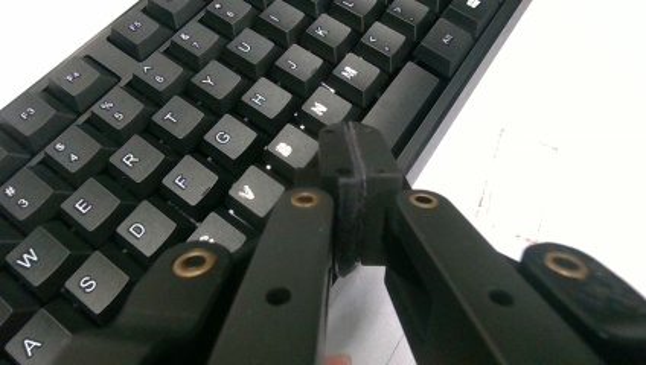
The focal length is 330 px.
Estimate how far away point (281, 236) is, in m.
0.067
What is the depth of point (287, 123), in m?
0.117
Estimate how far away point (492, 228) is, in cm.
11.9
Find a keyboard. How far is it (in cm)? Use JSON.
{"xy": [157, 136], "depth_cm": 11.2}
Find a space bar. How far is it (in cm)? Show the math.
Position in the image: (398, 111)
Opposite edges: (385, 92), (420, 119)
Size in pixels = sqrt((420 - 385)^2 + (119 - 92)^2) = 44 px
Real size: about 1.6 cm
Distance from the camera = focal length * real size / size in pixels = 330 * 1.6 / 44 = 12.0 cm
